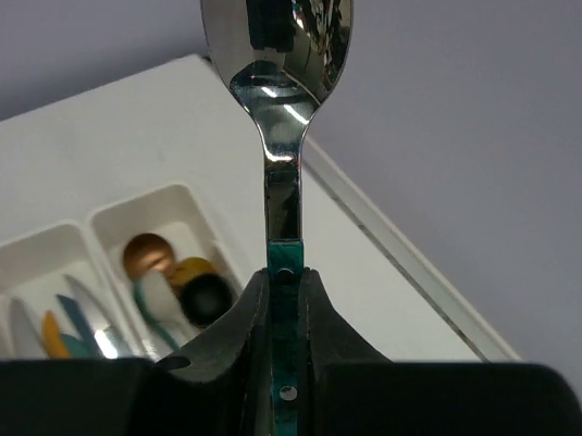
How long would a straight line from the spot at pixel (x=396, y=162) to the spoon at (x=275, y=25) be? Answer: About 0.353 meters.
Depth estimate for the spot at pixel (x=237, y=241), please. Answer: About 0.446 meters.
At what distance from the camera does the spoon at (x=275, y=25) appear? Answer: About 0.117 meters.
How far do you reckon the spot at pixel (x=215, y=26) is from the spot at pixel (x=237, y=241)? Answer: About 0.334 meters.
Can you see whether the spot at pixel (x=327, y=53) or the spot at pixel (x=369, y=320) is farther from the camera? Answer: The spot at pixel (x=369, y=320).
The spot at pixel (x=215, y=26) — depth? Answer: About 0.124 meters.
